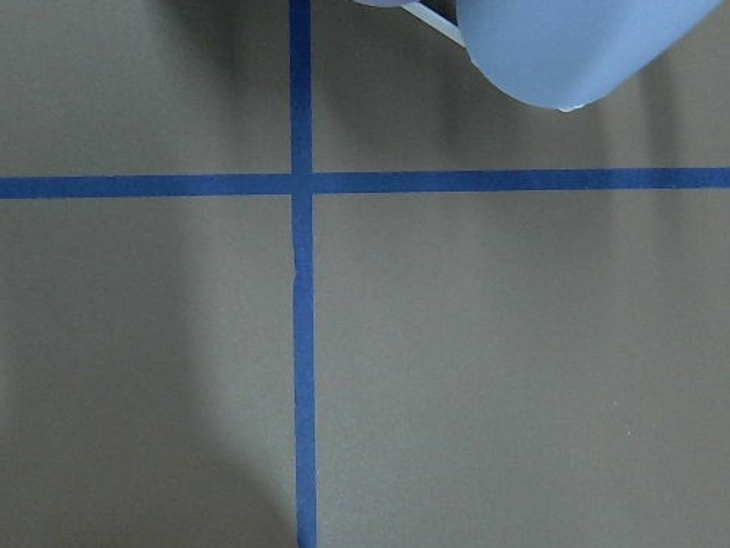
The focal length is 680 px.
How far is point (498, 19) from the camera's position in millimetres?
236

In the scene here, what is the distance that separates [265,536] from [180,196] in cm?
17.5

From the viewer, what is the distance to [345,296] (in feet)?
1.095

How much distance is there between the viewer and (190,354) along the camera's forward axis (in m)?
0.331

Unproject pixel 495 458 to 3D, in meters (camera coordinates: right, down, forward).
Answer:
(0.066, 0.093, 0.347)

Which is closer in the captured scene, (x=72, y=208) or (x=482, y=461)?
(x=72, y=208)

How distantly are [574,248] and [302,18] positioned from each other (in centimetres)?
17.2

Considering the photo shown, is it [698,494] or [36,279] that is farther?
[698,494]

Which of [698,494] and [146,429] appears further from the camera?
[698,494]

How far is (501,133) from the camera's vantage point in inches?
13.05

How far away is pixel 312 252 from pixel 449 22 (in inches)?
4.86

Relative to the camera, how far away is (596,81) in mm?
238

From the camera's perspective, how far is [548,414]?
1.138 ft

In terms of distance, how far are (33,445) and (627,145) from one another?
32.7 cm

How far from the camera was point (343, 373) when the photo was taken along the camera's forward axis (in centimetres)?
33.7

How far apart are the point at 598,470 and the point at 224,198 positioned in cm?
23.2

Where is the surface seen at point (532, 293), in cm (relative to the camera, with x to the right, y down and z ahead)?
(8.2, 1.0, 34.0)

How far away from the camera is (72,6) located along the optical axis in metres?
0.310

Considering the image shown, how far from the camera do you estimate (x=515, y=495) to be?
350 mm

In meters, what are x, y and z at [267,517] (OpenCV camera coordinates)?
(-0.049, 0.123, 0.342)
